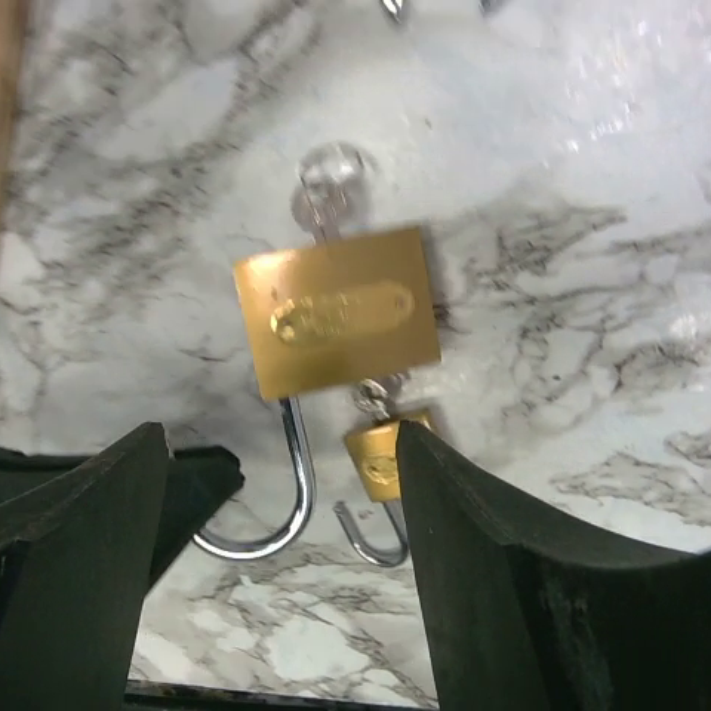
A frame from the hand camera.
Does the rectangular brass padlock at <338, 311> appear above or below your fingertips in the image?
above
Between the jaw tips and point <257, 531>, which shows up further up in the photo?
the jaw tips
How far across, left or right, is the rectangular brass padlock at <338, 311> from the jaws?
right by 0.018m
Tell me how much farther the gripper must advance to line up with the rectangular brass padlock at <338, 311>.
0.058m
